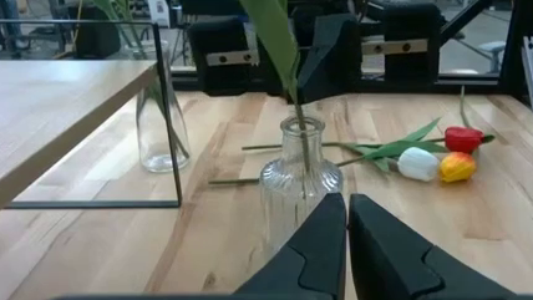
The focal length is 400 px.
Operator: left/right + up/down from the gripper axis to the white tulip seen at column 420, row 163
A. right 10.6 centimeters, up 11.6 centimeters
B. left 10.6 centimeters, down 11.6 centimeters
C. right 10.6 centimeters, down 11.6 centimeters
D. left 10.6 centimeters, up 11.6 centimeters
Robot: C. right 10.6 centimeters, down 11.6 centimeters
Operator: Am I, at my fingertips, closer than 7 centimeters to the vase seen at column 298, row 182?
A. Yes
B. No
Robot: B. No
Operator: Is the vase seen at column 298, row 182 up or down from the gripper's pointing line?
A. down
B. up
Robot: A. down
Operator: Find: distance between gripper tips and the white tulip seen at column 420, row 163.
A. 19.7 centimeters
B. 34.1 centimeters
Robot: B. 34.1 centimeters
